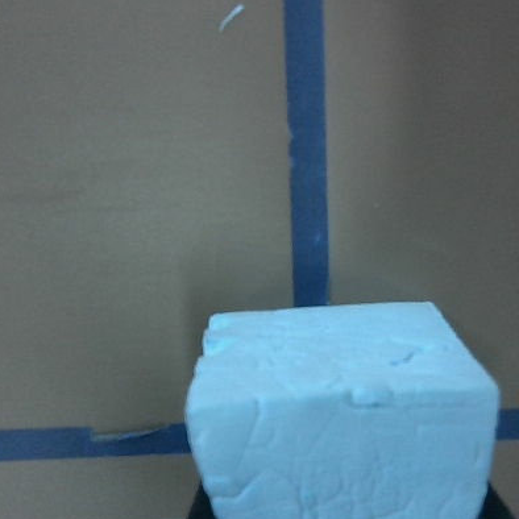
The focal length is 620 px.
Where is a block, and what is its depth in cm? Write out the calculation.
Pixel: (341, 420)
Endpoints: (190, 440), (493, 440)
Size in the image = 493 - 190 = 303 px
True size ≈ 6.3 cm
Depth = focal length · true size / size in the image = 620 · 6.3 / 303 = 12.9 cm
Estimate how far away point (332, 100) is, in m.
0.166
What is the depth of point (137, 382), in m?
0.185
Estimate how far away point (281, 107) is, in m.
0.167
